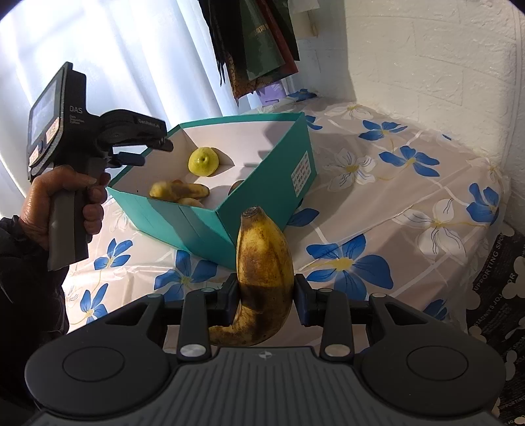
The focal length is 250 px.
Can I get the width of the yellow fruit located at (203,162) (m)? roughly 0.061 meters
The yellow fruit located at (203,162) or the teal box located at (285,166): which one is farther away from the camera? the yellow fruit
